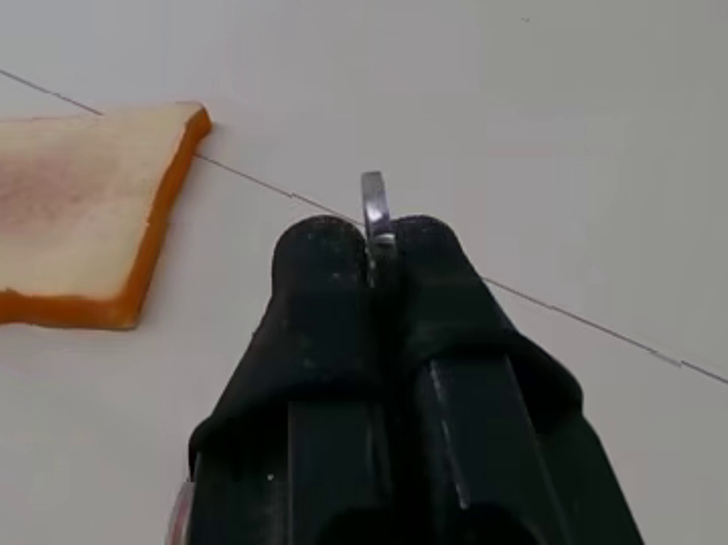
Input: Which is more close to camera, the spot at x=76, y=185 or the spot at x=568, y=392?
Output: The spot at x=568, y=392.
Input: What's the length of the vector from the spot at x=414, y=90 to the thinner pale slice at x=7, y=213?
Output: Approx. 163 mm.
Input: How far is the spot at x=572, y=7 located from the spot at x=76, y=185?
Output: Approx. 227 mm.
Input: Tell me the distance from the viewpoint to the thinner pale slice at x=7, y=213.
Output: Approx. 272 mm.
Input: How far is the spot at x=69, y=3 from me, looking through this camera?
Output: Approx. 423 mm.
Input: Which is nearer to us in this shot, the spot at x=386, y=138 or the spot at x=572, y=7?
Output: The spot at x=386, y=138.
